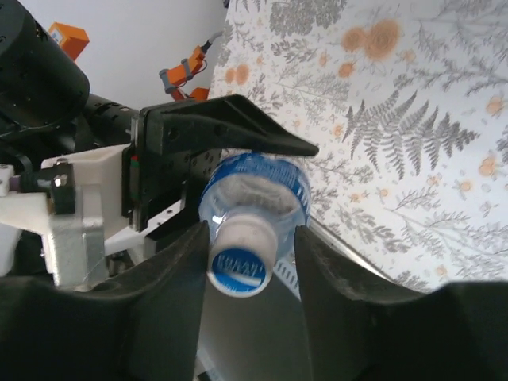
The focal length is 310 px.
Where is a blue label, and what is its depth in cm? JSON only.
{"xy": [239, 270], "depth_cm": 13.5}
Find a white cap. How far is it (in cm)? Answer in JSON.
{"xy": [244, 249], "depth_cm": 13.3}
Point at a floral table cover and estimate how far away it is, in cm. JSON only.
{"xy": [394, 85], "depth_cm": 37.2}
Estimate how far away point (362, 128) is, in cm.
40.7
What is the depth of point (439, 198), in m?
0.339
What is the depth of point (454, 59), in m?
0.321
